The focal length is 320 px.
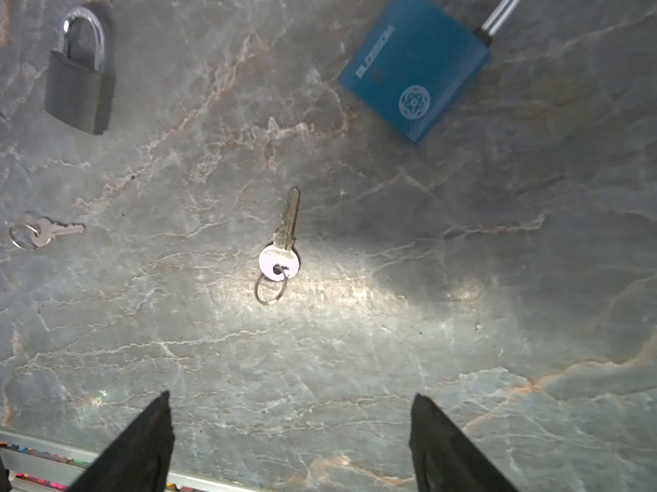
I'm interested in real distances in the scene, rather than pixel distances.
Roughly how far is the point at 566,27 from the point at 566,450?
15.5 centimetres

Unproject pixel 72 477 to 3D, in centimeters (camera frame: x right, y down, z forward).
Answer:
(-21.0, 17.8, 24.8)

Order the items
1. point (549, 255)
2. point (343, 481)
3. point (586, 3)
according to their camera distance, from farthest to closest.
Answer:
1. point (343, 481)
2. point (549, 255)
3. point (586, 3)

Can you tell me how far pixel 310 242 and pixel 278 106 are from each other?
5.8cm

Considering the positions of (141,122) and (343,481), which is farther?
(343,481)

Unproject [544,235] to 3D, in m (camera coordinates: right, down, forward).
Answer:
(0.080, -0.004, 0.131)

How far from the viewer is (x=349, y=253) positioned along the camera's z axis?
14.7 centimetres

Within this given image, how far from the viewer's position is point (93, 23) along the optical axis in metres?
0.131

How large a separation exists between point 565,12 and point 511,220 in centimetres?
6.6

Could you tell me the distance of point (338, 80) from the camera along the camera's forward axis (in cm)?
11.8

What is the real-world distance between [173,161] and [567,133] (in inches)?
6.40

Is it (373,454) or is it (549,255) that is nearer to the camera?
(549,255)

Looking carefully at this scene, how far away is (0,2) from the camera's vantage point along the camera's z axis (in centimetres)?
14.5

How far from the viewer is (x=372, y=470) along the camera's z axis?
0.582ft

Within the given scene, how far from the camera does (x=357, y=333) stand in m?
0.157

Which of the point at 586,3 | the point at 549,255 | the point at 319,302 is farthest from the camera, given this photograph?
the point at 319,302

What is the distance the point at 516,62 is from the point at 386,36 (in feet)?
0.150

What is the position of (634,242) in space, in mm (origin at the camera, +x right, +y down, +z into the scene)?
(106, -2, 126)

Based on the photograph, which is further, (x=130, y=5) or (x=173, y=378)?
(x=173, y=378)

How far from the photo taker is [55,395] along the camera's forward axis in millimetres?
222

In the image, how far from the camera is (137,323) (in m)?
0.185

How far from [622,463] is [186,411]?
213 millimetres

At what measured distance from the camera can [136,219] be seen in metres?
0.165
